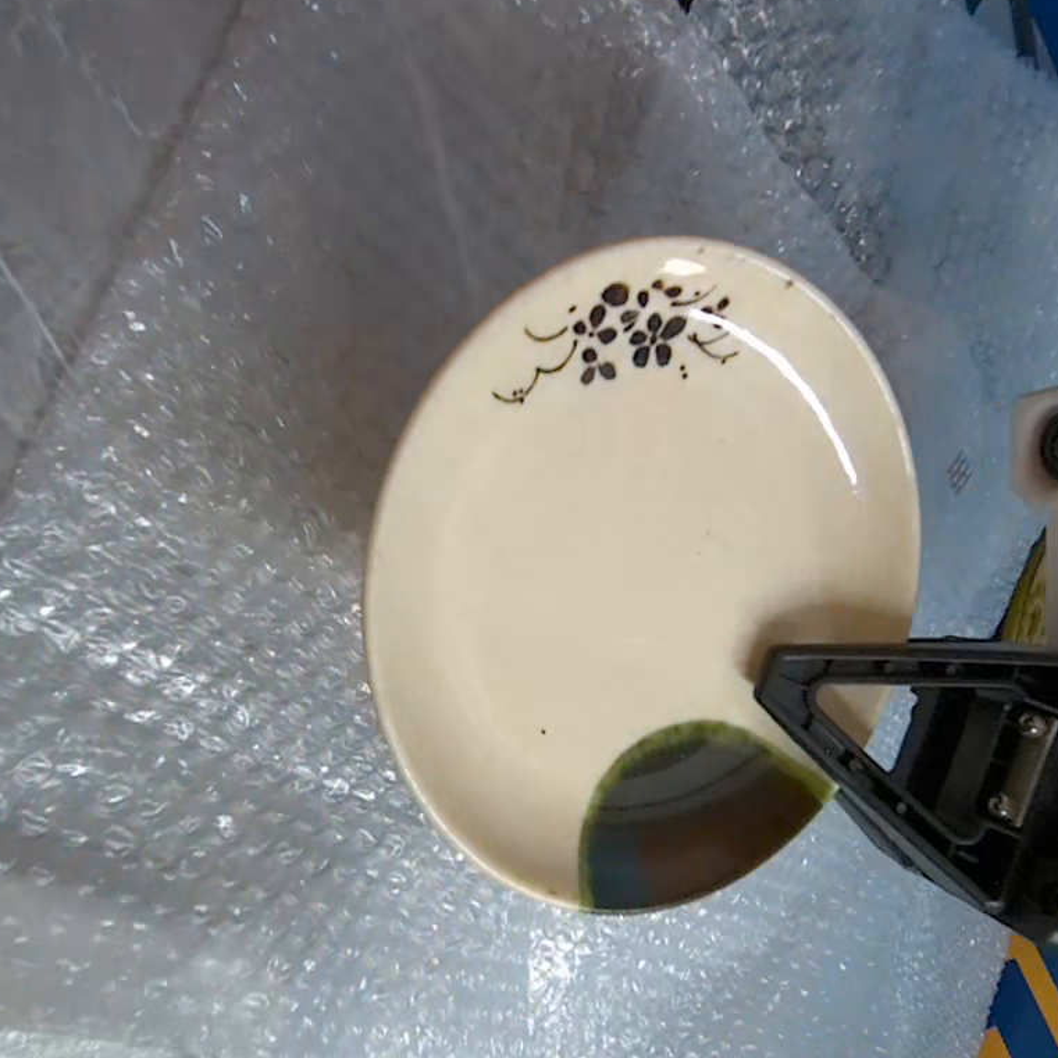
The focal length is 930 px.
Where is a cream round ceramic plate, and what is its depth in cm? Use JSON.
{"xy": [649, 481], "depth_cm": 22.8}
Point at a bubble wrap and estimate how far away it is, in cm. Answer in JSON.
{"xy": [465, 106], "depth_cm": 26.0}
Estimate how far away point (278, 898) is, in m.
0.27
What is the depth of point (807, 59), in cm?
30.4
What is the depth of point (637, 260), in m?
0.20
